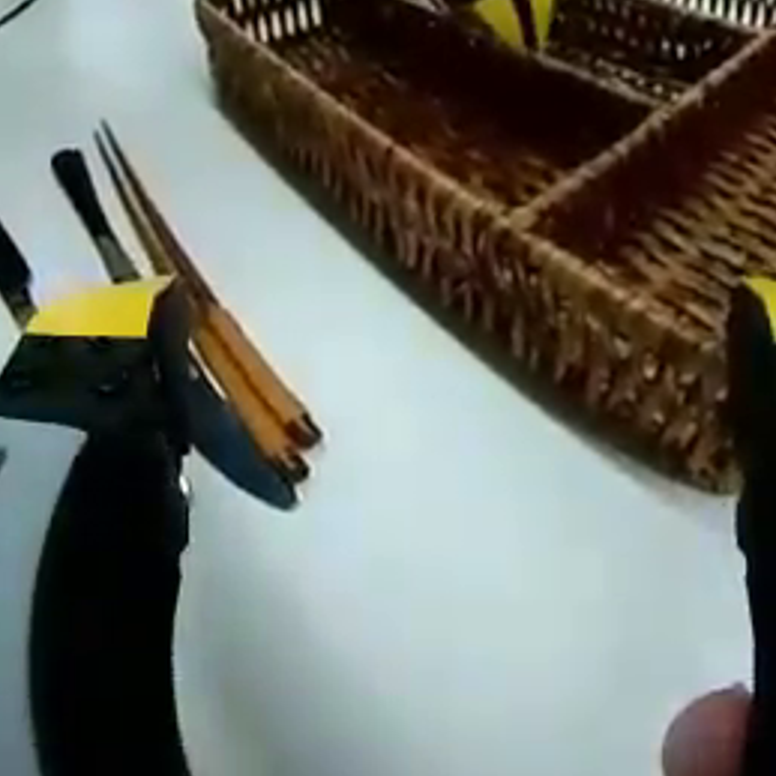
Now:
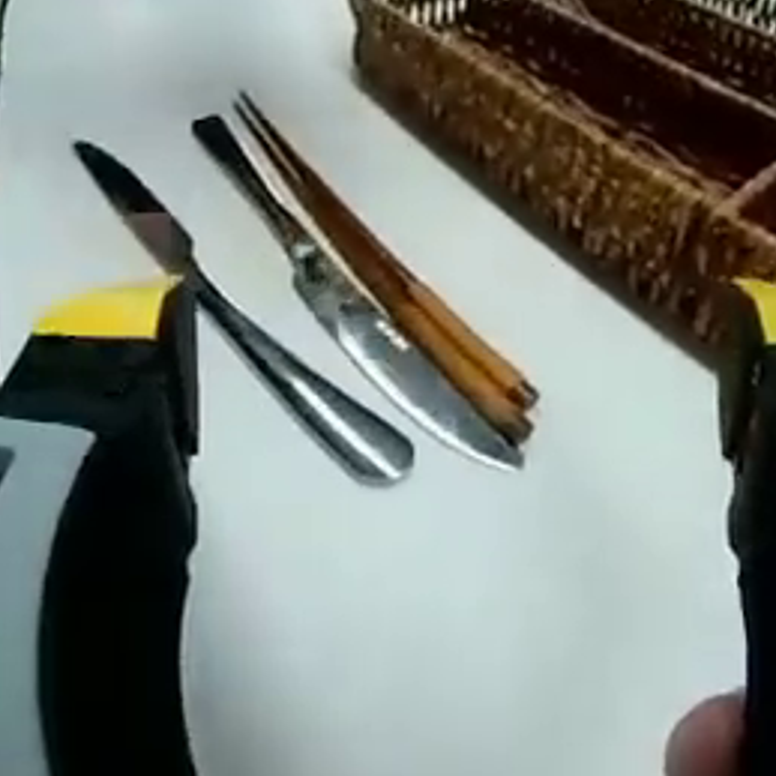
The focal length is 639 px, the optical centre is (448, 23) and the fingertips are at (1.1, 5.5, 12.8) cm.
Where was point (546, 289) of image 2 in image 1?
[356, 309]
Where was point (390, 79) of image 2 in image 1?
[235, 93]
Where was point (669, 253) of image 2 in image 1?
[470, 267]
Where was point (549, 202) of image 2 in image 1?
[365, 214]
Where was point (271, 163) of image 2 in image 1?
[116, 193]
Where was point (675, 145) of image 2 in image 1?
[518, 138]
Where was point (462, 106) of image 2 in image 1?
[287, 116]
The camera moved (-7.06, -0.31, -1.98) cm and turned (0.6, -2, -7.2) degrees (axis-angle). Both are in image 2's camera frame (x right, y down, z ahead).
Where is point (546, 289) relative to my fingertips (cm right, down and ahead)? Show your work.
In image 1: (356, 309)
Lens distortion: too large to triangulate
Depth ≈ 21.4 cm
Right of the camera ≈ 3.5 cm
Down from the camera ≈ 9.6 cm
Offset = (right, down, depth) - fingertips = (3.5, 9.6, 21.4) - (1.1, 5.5, 12.8) = (2.4, 4.1, 8.6) cm
Between the fingers? no
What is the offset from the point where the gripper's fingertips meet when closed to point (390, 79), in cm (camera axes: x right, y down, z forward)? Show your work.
In image 1: (235, 93)
Lens distortion: too large to triangulate
Depth ≈ 33.1 cm
Right of the camera = (x - centre x) · depth / focal length = (390 - 448) · 33.1 / 639 = -3.0 cm
Down from the camera = (y - centre y) · depth / focal length = (79 - 23) · 33.1 / 639 = 2.9 cm
Offset = (right, down, depth) - fingertips = (-3.0, 2.9, 33.1) - (1.1, 5.5, 12.8) = (-4.1, -2.6, 20.3) cm
Between the fingers? no
